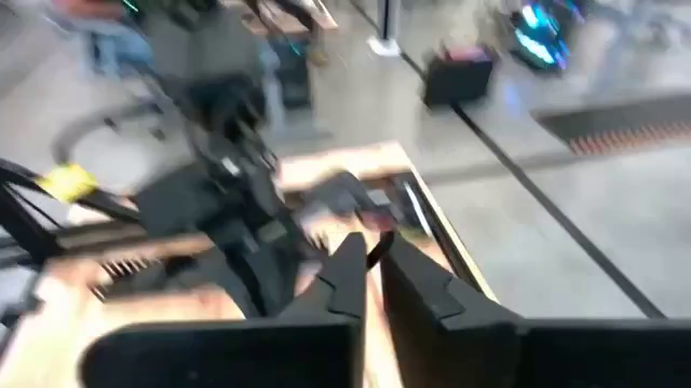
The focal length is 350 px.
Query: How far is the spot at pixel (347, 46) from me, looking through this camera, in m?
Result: 4.113 m
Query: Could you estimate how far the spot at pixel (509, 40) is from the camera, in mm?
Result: 4089 mm
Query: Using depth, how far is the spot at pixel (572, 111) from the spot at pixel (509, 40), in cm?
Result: 163.7 cm
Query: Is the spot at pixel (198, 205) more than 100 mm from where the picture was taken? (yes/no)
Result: yes
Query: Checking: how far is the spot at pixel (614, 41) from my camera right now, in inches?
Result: 145.2 in
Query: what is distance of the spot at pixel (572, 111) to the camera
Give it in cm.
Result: 289.9 cm
